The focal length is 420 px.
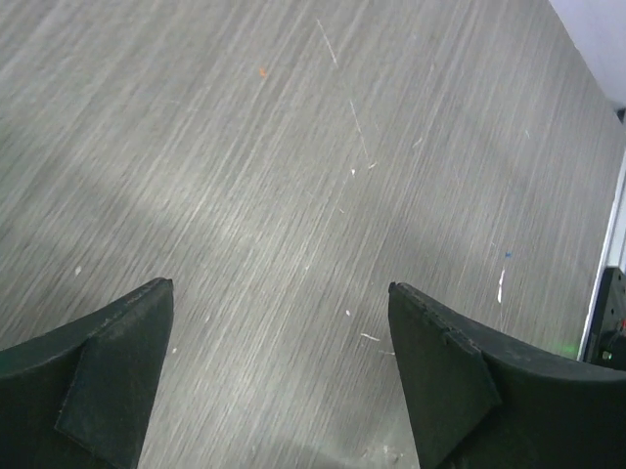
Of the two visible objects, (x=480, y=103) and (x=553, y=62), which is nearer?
(x=480, y=103)

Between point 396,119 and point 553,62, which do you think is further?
point 553,62

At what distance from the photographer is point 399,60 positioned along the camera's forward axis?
0.972 ft

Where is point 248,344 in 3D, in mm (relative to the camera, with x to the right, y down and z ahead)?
(-34, 58, 222)

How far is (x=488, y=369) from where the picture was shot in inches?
3.07

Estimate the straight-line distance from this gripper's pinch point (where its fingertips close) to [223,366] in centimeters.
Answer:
8.7

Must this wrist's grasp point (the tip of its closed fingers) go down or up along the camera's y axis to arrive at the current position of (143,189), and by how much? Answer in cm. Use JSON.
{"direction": "up", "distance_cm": 4.0}

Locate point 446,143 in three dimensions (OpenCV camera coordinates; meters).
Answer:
(0.100, -0.069, 0.324)

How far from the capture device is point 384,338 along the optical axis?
0.919 ft

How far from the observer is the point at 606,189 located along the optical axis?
488 millimetres

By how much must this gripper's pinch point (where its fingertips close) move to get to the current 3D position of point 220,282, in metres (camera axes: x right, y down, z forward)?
(-0.035, 0.006, 0.065)

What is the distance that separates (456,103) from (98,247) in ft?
0.91

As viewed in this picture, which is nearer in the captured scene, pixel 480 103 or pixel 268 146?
pixel 268 146

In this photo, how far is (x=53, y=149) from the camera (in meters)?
0.17

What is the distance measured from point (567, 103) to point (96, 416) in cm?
49.7

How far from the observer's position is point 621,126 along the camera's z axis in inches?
20.41

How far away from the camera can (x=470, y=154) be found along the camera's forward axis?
0.34 m

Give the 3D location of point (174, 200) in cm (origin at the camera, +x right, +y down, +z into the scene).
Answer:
(-6.7, -1.6, 20.0)

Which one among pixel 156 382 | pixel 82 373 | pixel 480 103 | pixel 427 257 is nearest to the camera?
pixel 82 373

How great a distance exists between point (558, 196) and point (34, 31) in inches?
17.27

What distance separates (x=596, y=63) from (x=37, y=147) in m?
0.55

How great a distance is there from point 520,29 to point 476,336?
0.39m

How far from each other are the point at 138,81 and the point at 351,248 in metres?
0.15

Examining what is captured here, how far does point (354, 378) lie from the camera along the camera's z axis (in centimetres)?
26.4

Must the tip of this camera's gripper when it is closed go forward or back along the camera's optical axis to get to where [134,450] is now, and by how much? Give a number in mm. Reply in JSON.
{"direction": "back", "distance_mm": 41}

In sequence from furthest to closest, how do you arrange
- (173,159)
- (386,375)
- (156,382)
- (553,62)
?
(553,62), (386,375), (173,159), (156,382)

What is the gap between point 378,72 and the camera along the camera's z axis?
0.931ft
